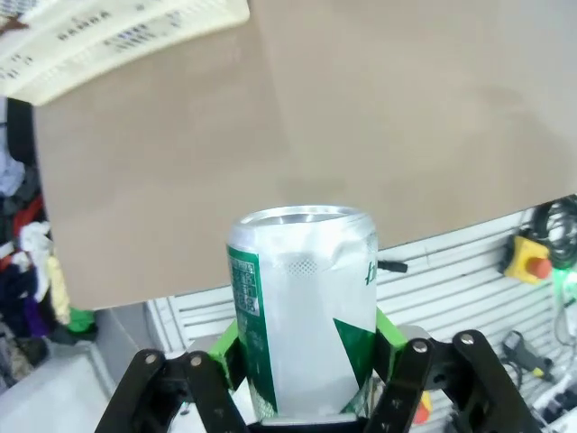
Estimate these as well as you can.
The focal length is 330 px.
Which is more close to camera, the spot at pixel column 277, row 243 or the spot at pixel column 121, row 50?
The spot at pixel column 277, row 243.
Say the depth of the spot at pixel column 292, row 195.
About 0.41 meters.
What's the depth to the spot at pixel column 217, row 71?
About 0.40 meters.
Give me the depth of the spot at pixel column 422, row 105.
About 0.40 meters.
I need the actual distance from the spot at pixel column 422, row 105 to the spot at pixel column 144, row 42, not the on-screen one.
About 0.38 meters.
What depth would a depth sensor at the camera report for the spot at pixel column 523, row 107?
About 0.39 meters.
